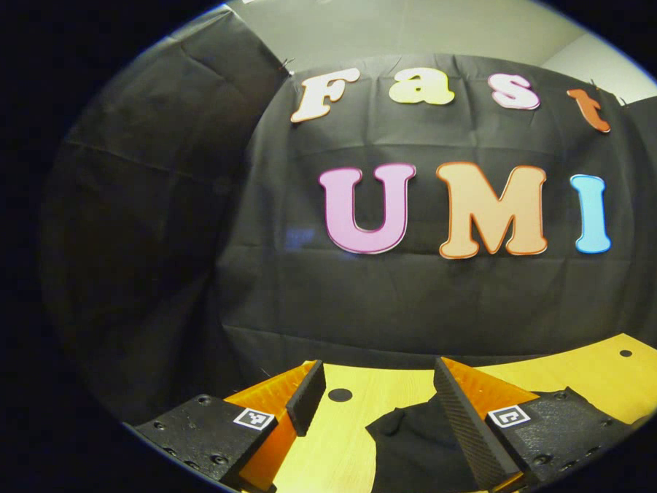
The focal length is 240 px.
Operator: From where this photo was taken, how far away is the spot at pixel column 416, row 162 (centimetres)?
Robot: 57.5
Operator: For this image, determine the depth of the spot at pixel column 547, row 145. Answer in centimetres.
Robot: 38.1
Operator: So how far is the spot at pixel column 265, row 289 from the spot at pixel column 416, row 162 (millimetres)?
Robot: 650
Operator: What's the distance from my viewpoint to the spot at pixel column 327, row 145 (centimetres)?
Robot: 70.6
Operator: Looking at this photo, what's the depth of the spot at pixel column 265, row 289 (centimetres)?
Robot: 75.2
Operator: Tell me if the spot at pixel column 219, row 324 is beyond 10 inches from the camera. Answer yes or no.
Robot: Yes
